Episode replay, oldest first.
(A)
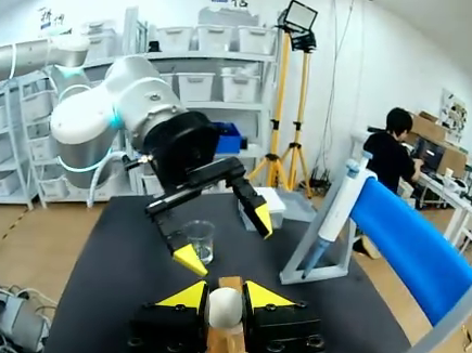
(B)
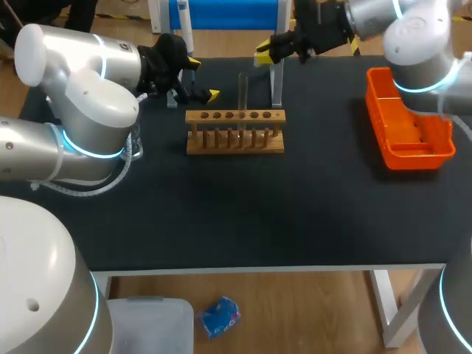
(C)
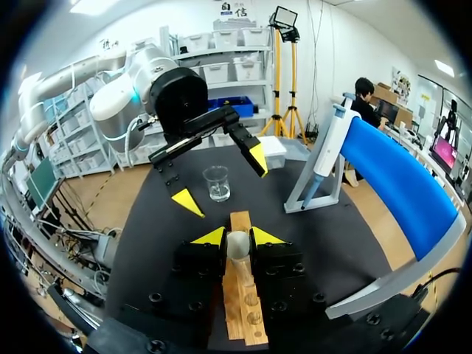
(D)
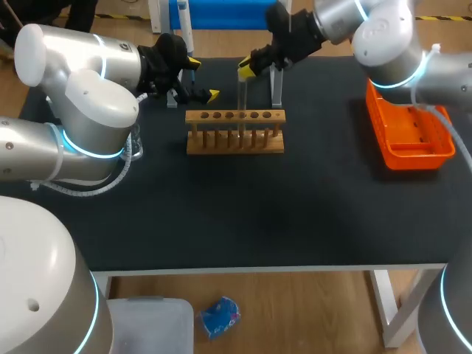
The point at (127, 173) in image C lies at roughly 1938 mm from the camera.
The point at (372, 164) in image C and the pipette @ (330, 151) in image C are 74 mm apart.
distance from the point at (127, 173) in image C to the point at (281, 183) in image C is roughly 2356 mm
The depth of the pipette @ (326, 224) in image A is 321 mm.
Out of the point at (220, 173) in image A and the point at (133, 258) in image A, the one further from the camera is the point at (133, 258) in image A.
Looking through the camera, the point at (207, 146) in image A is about 249 mm away.
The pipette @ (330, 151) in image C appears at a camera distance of 213 mm.
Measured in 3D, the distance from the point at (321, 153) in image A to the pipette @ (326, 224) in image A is 2538 mm.
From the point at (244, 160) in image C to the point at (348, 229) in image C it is 428 mm.
